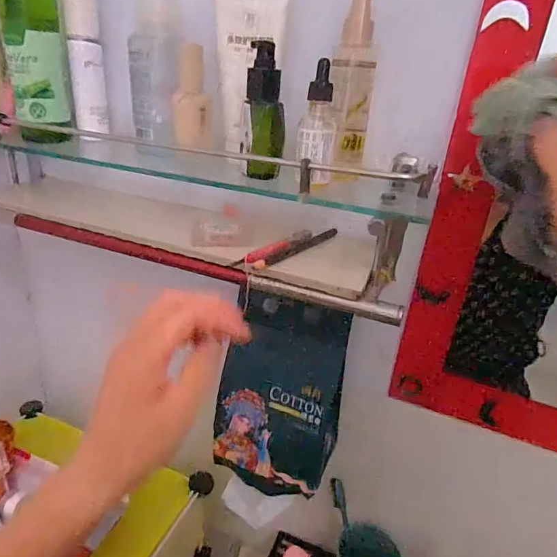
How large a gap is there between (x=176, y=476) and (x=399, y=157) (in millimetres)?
513

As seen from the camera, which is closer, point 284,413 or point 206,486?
point 284,413

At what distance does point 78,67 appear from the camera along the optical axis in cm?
47.5

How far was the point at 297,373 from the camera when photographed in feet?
1.609

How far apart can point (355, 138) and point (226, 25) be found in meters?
0.162

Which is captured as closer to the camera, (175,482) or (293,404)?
(293,404)

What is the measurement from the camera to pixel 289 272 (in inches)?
15.39

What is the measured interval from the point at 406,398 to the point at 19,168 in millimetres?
594

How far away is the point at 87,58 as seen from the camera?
1.565ft

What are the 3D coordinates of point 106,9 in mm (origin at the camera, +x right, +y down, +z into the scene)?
(-190, -299, 470)

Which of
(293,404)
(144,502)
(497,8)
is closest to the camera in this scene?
(497,8)

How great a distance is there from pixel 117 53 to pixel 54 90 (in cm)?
8.4

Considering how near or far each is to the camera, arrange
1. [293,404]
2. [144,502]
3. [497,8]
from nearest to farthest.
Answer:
[497,8], [293,404], [144,502]

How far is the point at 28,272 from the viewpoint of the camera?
699 millimetres

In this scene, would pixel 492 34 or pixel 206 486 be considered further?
pixel 206 486

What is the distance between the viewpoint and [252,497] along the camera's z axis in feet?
1.774

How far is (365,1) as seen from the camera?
360mm

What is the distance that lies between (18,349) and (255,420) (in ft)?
1.561

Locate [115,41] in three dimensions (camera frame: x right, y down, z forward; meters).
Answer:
(-0.186, -0.272, 0.487)

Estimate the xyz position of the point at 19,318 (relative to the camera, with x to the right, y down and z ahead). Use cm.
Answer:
(-43.6, 6.6, 71.8)

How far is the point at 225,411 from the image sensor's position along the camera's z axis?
0.516m

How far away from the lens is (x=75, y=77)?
0.477m

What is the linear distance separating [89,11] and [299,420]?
506mm
